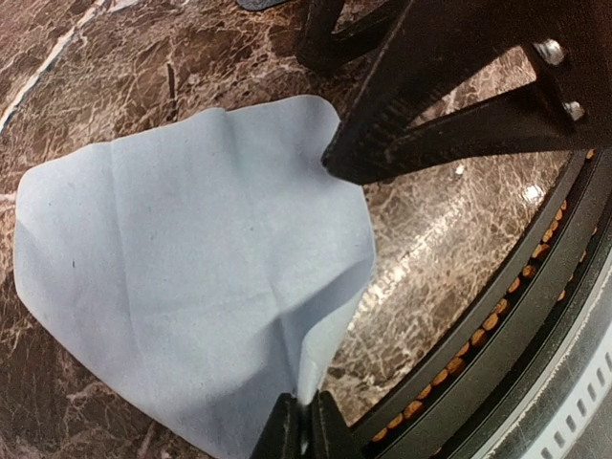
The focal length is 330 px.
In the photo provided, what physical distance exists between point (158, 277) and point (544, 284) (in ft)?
0.531

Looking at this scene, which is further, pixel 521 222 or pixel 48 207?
pixel 521 222

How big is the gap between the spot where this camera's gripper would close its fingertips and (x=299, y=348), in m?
0.019

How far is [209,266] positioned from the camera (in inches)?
4.15

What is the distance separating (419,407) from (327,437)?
66mm

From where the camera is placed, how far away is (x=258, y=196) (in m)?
0.110

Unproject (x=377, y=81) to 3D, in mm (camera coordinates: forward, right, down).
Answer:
(61, 16, -30)

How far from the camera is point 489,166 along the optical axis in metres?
0.123

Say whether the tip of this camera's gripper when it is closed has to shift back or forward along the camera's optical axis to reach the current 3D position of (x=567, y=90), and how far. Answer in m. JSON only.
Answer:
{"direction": "back", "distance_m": 0.043}

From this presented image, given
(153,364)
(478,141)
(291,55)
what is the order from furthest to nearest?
(291,55), (153,364), (478,141)

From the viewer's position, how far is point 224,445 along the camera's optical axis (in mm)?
97

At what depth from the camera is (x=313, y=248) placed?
0.110 metres

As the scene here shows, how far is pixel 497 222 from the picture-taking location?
12.0 cm

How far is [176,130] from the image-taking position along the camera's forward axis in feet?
0.362

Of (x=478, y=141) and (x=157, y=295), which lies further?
(x=157, y=295)

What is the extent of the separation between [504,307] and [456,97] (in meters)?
0.093

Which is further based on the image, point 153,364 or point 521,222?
point 521,222

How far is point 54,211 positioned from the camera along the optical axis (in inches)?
4.01

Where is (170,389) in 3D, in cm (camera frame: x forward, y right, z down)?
(9.8, -4.4, 5.5)

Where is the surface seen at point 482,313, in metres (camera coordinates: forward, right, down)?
(0.116, 0.075, 0.033)

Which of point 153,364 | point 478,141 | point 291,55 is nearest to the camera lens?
point 478,141

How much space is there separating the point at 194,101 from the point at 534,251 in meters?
0.157

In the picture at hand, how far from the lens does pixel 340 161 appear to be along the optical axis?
0.274 feet

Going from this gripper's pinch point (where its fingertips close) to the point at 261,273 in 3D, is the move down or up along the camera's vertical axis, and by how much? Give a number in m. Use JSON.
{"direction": "up", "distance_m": 0.040}

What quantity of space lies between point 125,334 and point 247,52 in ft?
0.378

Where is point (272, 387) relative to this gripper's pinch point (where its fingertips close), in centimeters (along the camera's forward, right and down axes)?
(0.9, -1.1, -0.2)

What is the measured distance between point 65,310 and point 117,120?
0.244 ft
